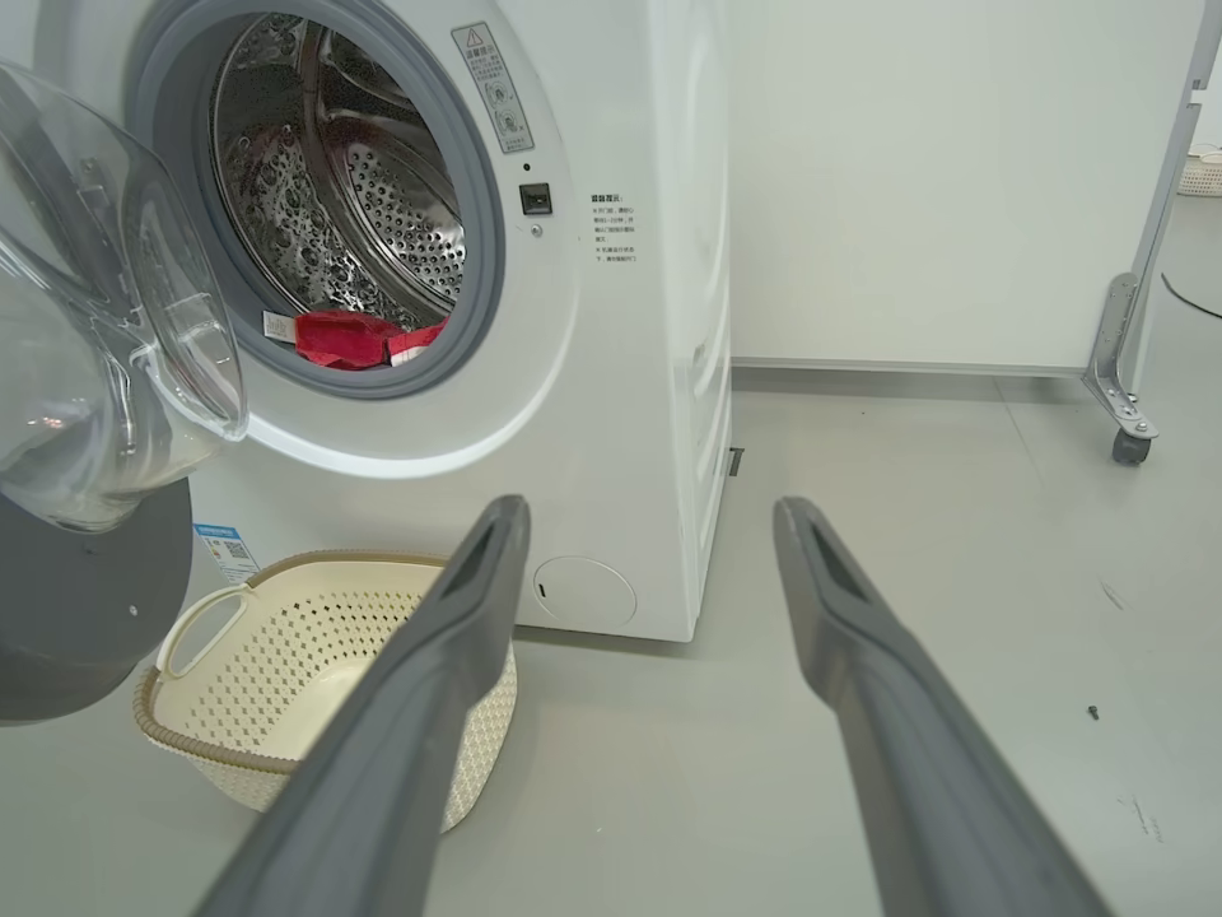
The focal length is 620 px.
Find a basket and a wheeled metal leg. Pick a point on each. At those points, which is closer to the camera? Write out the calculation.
Basket: pixel (238, 711), depth ≈ 60.3 cm
Wheeled metal leg: pixel (1132, 441), depth ≈ 85.4 cm
Depths: 60.3 < 85.4
Answer: basket
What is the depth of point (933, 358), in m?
1.05
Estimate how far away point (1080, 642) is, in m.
0.63
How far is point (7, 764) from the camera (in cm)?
63.6
